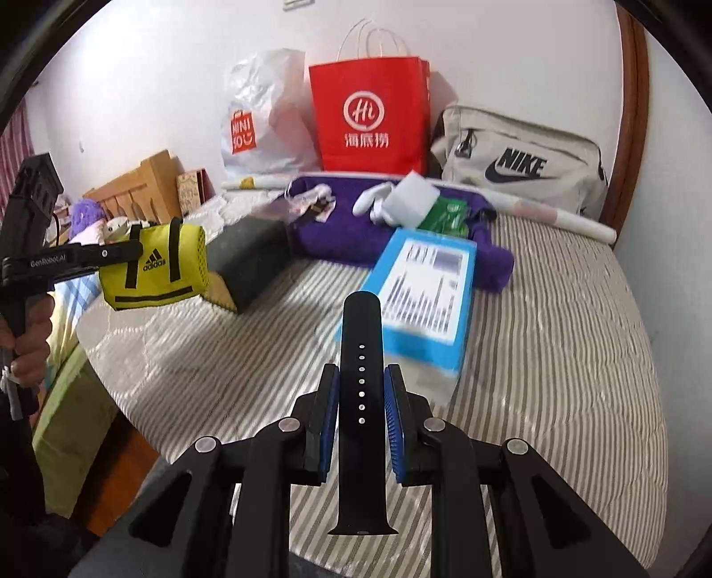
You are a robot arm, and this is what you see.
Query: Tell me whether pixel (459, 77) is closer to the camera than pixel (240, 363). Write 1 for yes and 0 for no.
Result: 0
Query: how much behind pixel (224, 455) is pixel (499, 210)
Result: Looks like 35.7 centimetres.
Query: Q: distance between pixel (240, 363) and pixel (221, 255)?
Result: The distance is about 11.8 centimetres.
